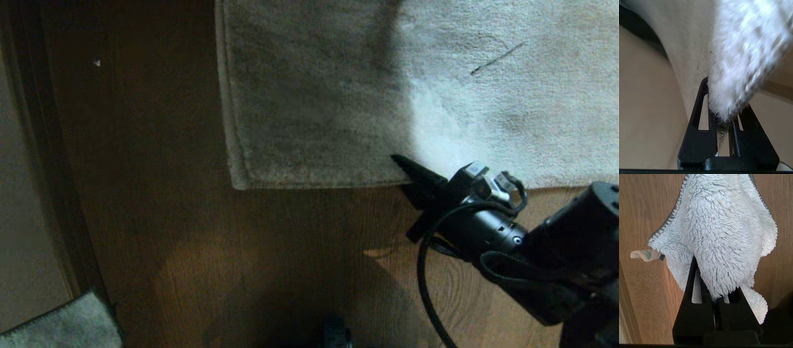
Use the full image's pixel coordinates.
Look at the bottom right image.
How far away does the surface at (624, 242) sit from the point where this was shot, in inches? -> 17.7 inches
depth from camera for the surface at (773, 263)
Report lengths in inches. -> 19.4 inches
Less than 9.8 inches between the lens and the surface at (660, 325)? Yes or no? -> no
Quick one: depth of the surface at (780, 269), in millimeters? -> 500 millimeters
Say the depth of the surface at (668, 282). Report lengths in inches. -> 20.0 inches
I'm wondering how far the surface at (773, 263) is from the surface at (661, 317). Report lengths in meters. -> 0.430 meters
